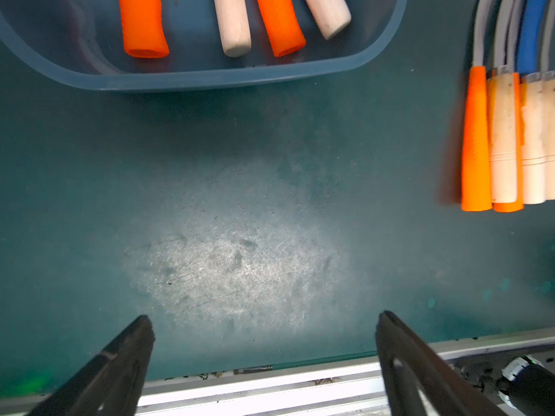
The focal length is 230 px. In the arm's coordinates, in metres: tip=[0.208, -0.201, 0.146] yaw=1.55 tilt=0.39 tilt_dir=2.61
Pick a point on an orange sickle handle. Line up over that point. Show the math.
Orange sickle handle: at (477, 200)
Going straight down, the gripper lands at: (228, 238)
Gap right in the picture ≈ 0.270 m
Gap up in the picture ≈ 0.031 m
Picture right, in the arm's axes = (cos(yaw), sin(yaw)) = (cos(1.55), sin(1.55)) = (0.021, 1.000)
Picture up, in the arm's axes = (-sin(yaw), cos(yaw)) = (-1.000, 0.021)
Move = gap right * picture right + gap up * picture up = 0.270 * (0.021, 1.000) + 0.031 * (-1.000, 0.021) = (-0.025, 0.271) m
Target = tip + move = (0.208, -0.201) + (-0.025, 0.271) = (0.183, 0.070) m
Length of the move = sqrt((-0.025)^2 + 0.271^2) = 0.272 m
Lined up before moving (within 0.02 m)? 0.272 >= 0.02, so no
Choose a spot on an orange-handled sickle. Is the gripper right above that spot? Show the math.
Orange-handled sickle: at (144, 39)
Going straight down, the gripper lands at: (228, 238)
Gap right in the picture ≈ -0.060 m
Gap up in the picture ≈ 0.153 m
Picture right, in the arm's axes = (cos(yaw), sin(yaw)) = (cos(1.55), sin(1.55)) = (0.021, 1.000)
Picture up, in the arm's axes = (-sin(yaw), cos(yaw)) = (-1.000, 0.021)
Move = gap right * picture right + gap up * picture up = -0.060 * (0.021, 1.000) + 0.153 * (-1.000, 0.021) = (-0.154, -0.057) m
Target = tip + move = (0.208, -0.201) + (-0.154, -0.057) = (0.054, -0.258) m
Length of the move = sqrt((-0.154)^2 + (-0.057)^2) = 0.164 m
Lined up (within 0.02 m)? 0.164 >= 0.02, so no
